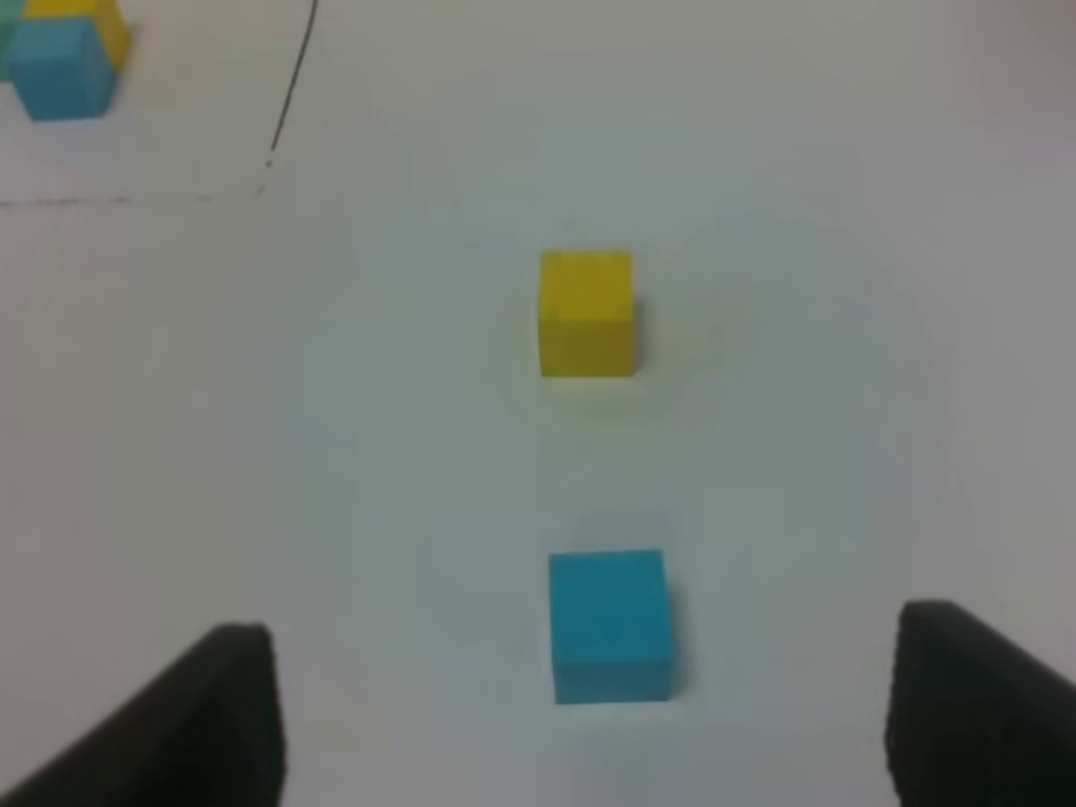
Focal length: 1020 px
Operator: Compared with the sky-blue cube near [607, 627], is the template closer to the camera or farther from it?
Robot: farther
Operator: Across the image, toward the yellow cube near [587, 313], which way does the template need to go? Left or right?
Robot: right
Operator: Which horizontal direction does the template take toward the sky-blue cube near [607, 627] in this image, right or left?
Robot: right
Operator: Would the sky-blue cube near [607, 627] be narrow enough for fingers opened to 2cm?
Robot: no
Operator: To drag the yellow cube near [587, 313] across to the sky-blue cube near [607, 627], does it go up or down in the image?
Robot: down
